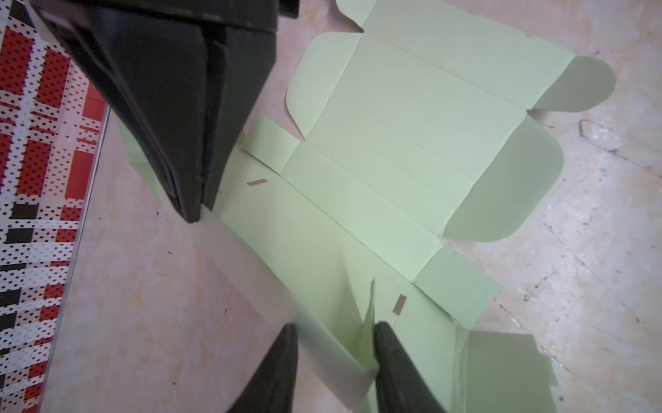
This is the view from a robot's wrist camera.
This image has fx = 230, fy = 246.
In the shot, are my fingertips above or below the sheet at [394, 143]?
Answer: Below
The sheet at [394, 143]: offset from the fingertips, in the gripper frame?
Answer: Right 0.051 meters, up 0.043 meters, forward 0.131 meters
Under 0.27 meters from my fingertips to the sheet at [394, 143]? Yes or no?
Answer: Yes
